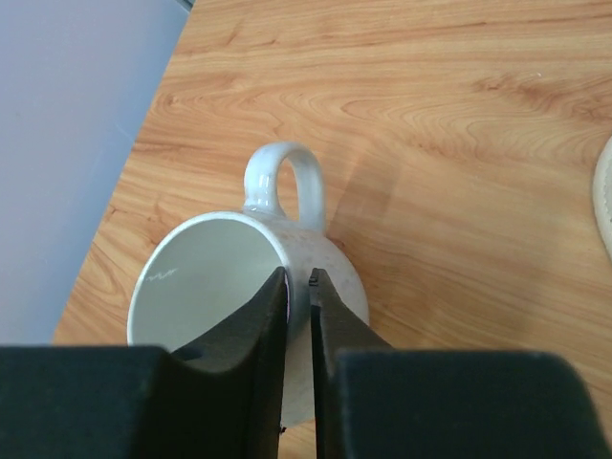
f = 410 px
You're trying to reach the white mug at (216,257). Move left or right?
That's left.
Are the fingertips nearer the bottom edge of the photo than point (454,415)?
No.
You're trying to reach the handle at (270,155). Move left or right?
That's left.
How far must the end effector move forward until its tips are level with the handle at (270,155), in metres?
Something like 0.057 m.
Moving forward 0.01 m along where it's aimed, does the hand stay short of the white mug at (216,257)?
Yes
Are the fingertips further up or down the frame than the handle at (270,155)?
The fingertips are further down in the frame.
